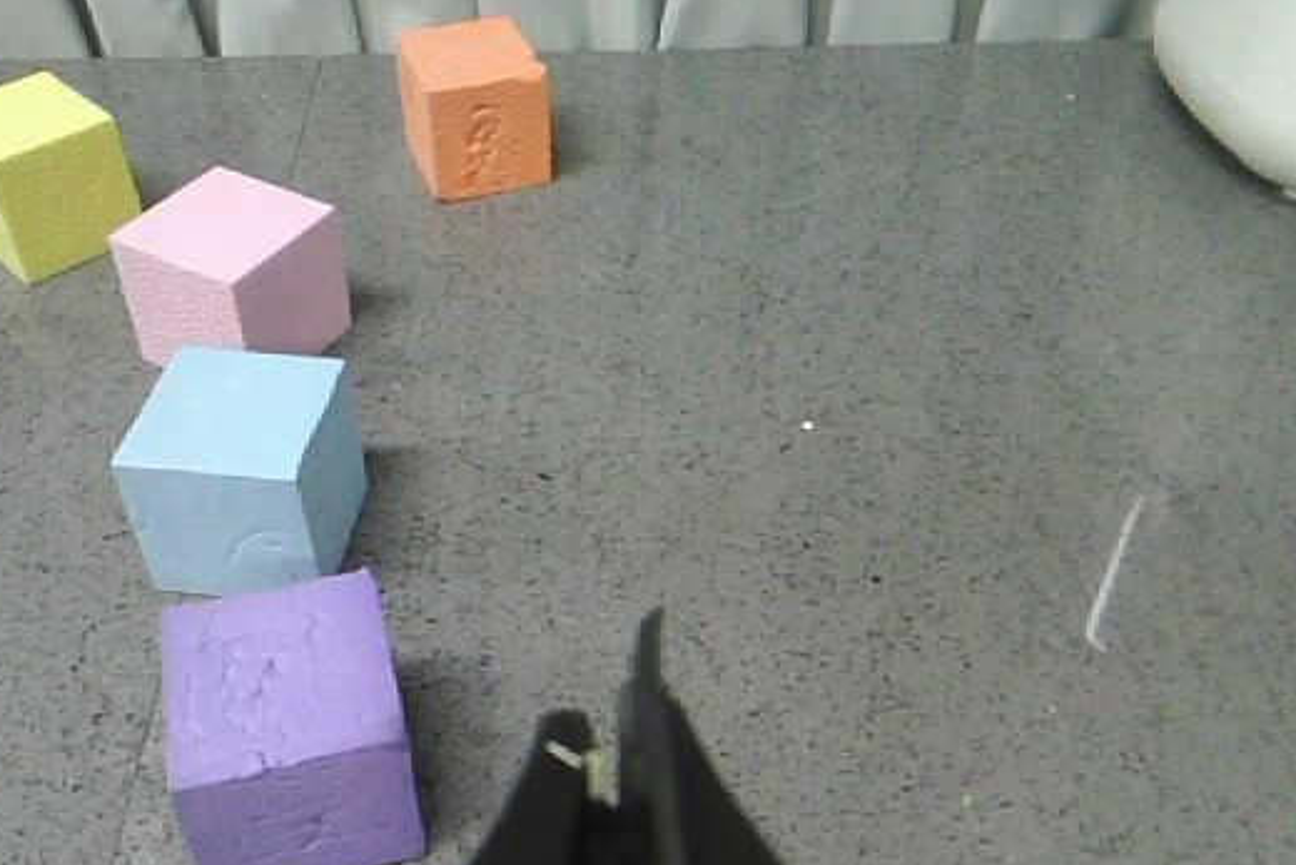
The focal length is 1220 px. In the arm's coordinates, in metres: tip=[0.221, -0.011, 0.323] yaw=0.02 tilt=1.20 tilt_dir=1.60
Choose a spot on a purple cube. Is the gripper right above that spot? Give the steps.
Purple cube: pixel (292, 791)
Where the gripper would land: below the picture
Error right in the picture ≈ -0.086 m
Error up in the picture ≈ 0.112 m
Picture right, in the arm's axes = (cos(yaw), sin(yaw)) = (cos(0.02), sin(0.02)) = (1.000, 0.020)
Picture up, in the arm's axes = (-sin(yaw), cos(yaw)) = (-0.020, 1.000)
Move = error right × picture right + error up × picture up = -0.086 × (1.000, 0.020) + 0.112 × (-0.020, 1.000) = (-0.088, 0.110) m
Goal = tip + move = (0.221, -0.011) + (-0.088, 0.110) = (0.133, 0.099) m
Distance to move = √((-0.088)² + 0.110²) = 0.141 m
Lined up (within 0.02 m)? 0.141 ≥ 0.02, so no
